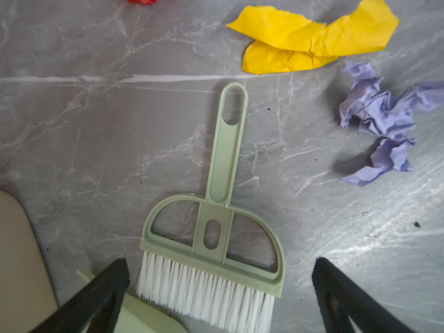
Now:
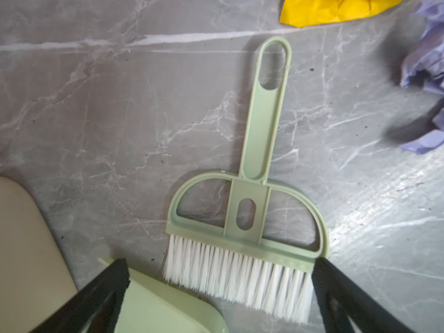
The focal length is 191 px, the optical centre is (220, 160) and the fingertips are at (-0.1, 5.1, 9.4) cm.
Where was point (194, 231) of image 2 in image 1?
[166, 248]
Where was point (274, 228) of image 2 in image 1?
[238, 249]
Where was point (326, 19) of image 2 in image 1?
[278, 69]
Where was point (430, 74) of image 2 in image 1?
[360, 119]
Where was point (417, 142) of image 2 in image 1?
[355, 176]
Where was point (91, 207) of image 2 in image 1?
[76, 222]
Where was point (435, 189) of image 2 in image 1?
[378, 218]
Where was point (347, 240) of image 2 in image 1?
[303, 263]
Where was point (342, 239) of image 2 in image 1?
[298, 261]
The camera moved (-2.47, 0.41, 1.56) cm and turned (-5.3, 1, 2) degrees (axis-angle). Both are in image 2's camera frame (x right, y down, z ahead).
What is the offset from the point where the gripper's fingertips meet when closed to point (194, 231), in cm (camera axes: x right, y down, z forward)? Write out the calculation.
Same point in image 1: (166, 248)
Lens distortion: small
Without the rotation = (166, 248) rotated by (5.3, -1, -2) degrees = (167, 230)
Disparity in x = 167 - 194 = -27 px
Pixels from centre = 167 - 220 = -53 px
Depth = (focal length * move right - pixels from centre * move ahead) / disparity = (191 * (-2.47) - (-53) * 1.56) / (-27) = (-471.77 - (-82.68)) / (-27) = -389.09 / (-27) = 14.4 cm
Right of the camera: about -2.0 cm
Down from the camera: about 5.0 cm
From the fingertips = (right, down, depth) - fingertips = (-2.0, 5.0, 14.4) - (-0.1, 5.1, 9.4) = (-1.9, -0.1, 5.0) cm
Is that point where the fingertips would close? no
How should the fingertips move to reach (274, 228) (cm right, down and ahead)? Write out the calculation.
Same point in image 1: (238, 249)
Lens distortion: small
Without the rotation = (238, 249) rotated by (5.3, -1, -2) degrees = (237, 228)
Disparity in x = 237 - 274 = -37 px
Pixels from centre = 237 - 220 = 17 px
Depth = (focal length * move right - pixels from centre * move ahead) / disparity = (191 * (-2.47) - 17 * 1.56) / (-37) = (-471.77 - 26.52) / (-37) = -498.29 / (-37) = 13.5 cm
Right of the camera: about 3.8 cm
Down from the camera: about 4.5 cm
From the fingertips = (right, down, depth) - fingertips = (3.8, 4.5, 13.5) - (-0.1, 5.1, 9.4) = (3.9, -0.6, 4.1) cm
Is that point where the fingertips would close? no
